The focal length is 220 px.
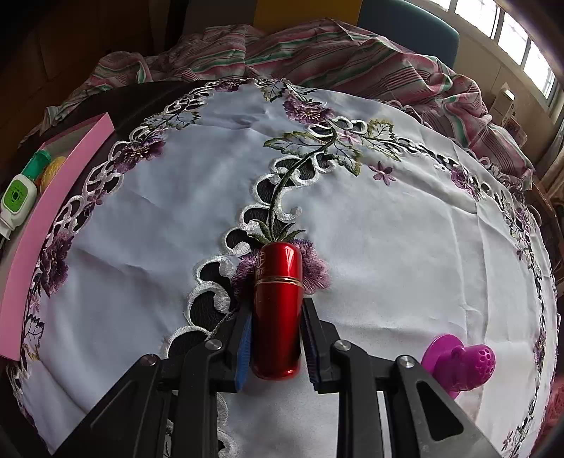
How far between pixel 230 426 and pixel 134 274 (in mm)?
109

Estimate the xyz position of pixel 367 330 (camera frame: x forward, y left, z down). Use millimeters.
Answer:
(117, -55, 52)

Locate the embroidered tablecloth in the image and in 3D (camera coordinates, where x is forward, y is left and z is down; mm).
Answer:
(388, 229), at (155, -87, -13)

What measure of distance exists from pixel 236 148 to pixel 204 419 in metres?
0.196

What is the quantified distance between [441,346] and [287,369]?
0.116 m

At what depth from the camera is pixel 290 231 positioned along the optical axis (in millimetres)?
146

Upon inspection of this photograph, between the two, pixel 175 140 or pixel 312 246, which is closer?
pixel 312 246

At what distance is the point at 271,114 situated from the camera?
0.707 feet

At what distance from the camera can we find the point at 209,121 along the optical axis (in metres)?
0.203

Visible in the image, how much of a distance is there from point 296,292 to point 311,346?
0.101 feet

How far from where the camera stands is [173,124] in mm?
200

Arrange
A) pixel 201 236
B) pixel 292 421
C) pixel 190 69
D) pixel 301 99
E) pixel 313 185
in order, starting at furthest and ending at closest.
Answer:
pixel 190 69 > pixel 301 99 > pixel 313 185 > pixel 201 236 > pixel 292 421

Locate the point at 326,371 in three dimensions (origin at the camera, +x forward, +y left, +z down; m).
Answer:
(0.068, -0.018, 0.045)

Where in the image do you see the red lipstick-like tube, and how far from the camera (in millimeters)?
(279,310), 100 millimeters

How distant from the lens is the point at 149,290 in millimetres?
116

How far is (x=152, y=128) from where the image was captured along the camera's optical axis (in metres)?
0.196

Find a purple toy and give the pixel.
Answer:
[462,366]

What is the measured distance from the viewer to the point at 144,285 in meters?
0.117

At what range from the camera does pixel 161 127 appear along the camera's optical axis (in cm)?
19.8

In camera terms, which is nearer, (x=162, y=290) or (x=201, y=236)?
(x=162, y=290)
